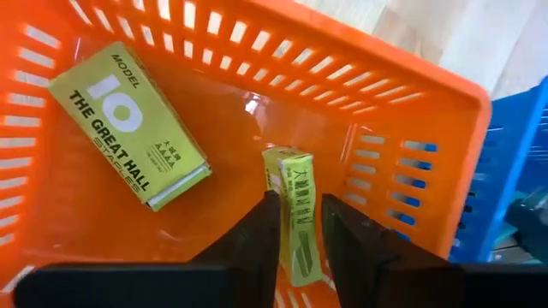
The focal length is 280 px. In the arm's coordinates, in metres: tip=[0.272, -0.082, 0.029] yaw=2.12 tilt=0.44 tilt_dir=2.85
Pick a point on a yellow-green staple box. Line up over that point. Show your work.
Yellow-green staple box: pixel (295, 215)
Spot straight below the gripper: (302, 204)
Offset right in the image: about -0.006 m
Offset up in the image: about -0.002 m
Image right, in the arm's axes = (cos(yaw), sin(yaw)) = (cos(2.12), sin(2.12)) = (-0.522, 0.853)
Image up, in the arm's axes = (-sin(yaw), cos(yaw)) = (-0.853, -0.522)
Move = offset right * image right + offset up * image up = -0.006 * (-0.522, 0.853) + (-0.002) * (-0.853, -0.522) = (0.005, -0.004) m
Target = tip + move = (0.272, -0.082) + (0.005, -0.004) = (0.277, -0.086) m
Length of the move = sqrt(0.005^2 + (-0.004)^2) = 0.006 m
Already lined up (within 0.02 m)? 0.006 < 0.02, so yes
